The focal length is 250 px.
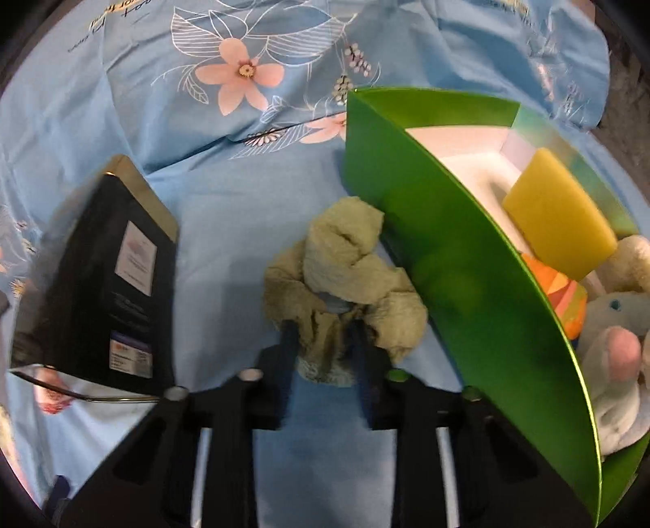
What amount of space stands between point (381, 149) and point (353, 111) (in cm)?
3.5

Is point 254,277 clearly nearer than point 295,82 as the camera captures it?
Yes

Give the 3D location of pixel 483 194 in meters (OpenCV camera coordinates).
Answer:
(0.131, -0.060, 0.173)

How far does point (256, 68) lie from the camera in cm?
18.4

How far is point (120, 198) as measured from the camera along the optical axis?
0.360 ft

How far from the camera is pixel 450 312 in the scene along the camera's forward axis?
0.10 m

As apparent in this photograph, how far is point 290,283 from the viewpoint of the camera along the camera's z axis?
0.405ft

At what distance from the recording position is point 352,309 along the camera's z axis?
0.396ft

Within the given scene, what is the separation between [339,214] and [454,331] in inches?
3.17

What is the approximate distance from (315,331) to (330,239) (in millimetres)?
44

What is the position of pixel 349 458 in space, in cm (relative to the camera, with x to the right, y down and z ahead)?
(1.1, 9.6, 9.7)

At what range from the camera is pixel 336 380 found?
0.11m

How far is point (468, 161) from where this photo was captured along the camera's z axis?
0.19m

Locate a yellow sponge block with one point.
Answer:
(560,219)

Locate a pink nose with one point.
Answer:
(617, 357)

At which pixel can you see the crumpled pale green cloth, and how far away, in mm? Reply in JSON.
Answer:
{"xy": [346, 285], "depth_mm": 114}

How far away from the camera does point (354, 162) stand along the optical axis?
0.15 meters

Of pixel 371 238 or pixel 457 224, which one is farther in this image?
pixel 371 238

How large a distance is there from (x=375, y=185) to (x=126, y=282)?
0.495 feet

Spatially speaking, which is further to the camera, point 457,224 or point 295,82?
point 295,82

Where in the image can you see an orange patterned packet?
[568, 300]
